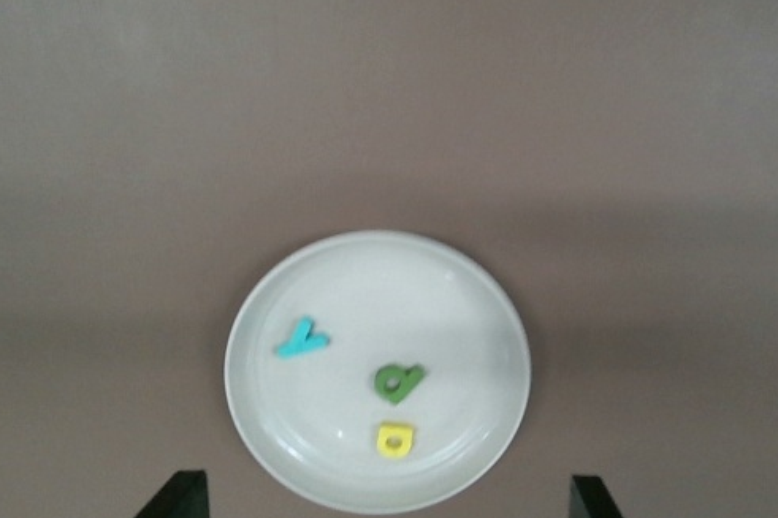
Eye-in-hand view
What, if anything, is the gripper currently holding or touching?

The gripper does not appear to be holding or touching anything.

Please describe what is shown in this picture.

A round white plate holding three small letter-shaped pieces, coloured blue, green and yellow, rests on a plain brownish-grey surface, with two dark gripper fingers visible at the bottom edge.

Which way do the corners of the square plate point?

The plate is round rather than square, so it has no corners.

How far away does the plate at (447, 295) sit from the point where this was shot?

Roughly 0.405 m

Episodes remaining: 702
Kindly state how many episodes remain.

702 episodes

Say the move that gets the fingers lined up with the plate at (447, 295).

Right 0.021 m, up 0.012 m

